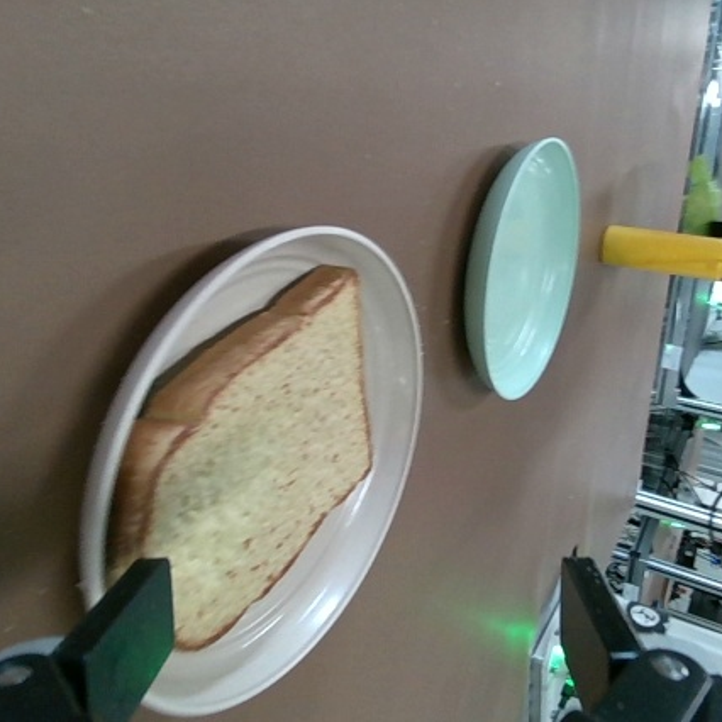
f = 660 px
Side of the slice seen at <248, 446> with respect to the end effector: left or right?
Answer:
left
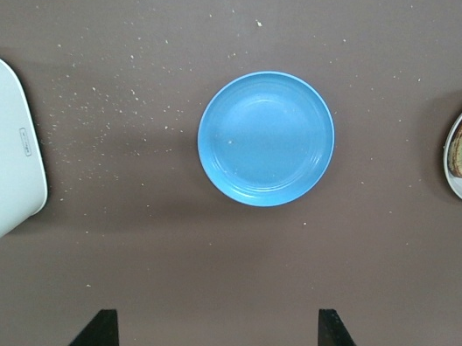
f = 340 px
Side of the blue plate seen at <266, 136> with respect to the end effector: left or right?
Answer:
right
